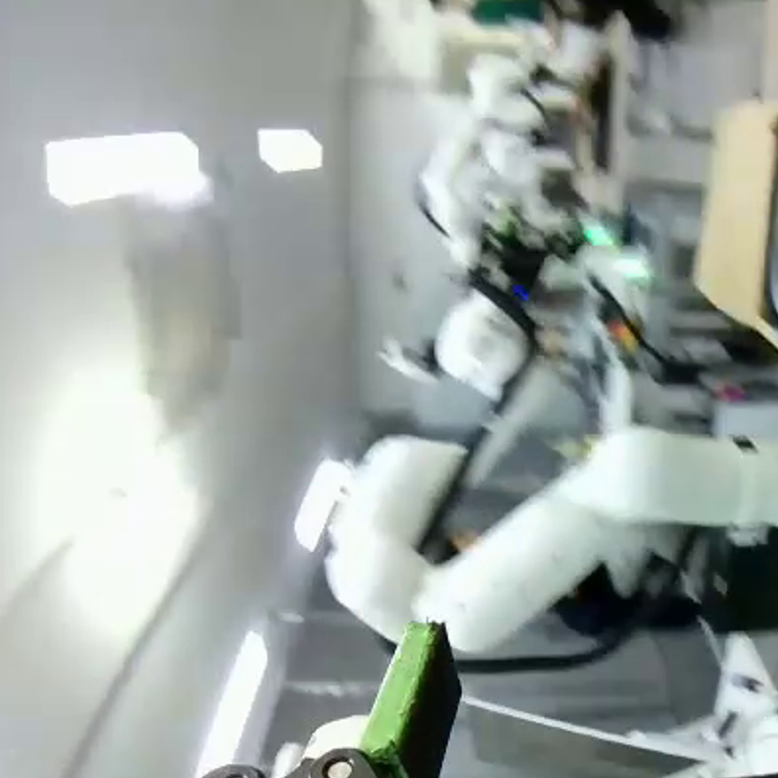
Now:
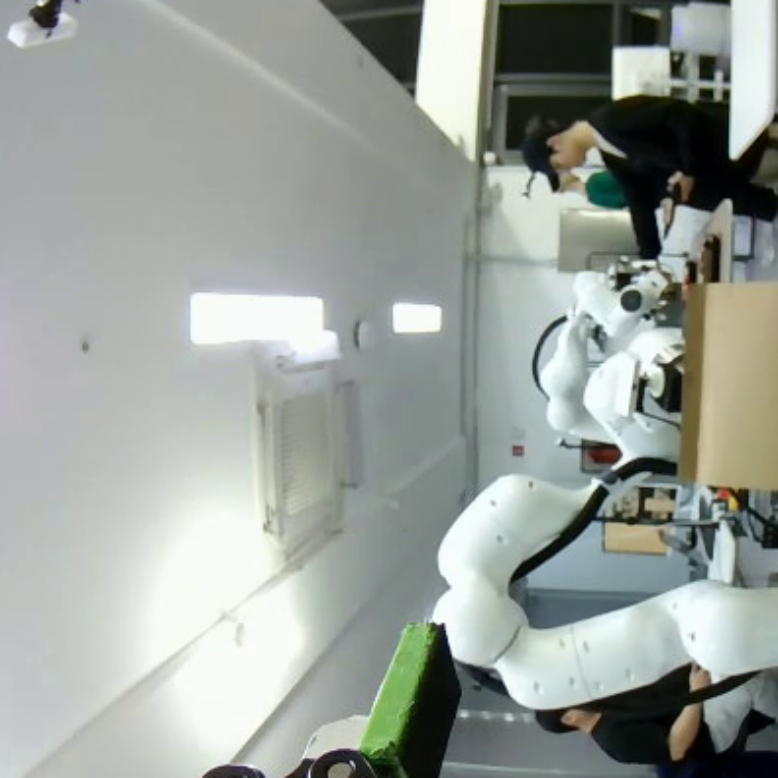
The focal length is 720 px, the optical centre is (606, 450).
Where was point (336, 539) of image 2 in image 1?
[219, 395]
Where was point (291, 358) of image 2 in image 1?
[164, 208]
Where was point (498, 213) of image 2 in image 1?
[374, 36]
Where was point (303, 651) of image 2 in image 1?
[195, 523]
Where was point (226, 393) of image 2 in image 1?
[93, 255]
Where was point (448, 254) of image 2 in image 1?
[324, 85]
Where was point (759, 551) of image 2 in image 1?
[656, 390]
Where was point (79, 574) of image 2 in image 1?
out of view
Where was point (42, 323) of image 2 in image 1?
out of view
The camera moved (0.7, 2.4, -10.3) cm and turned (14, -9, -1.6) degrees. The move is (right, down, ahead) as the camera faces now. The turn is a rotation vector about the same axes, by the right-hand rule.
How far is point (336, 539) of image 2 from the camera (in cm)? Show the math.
In image 1: (219, 395)
Lens distortion: too large to triangulate
Depth ≈ 333.5 cm
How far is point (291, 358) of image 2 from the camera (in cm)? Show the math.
In image 1: (164, 208)
Lens distortion: too large to triangulate
Depth ≈ 278.0 cm
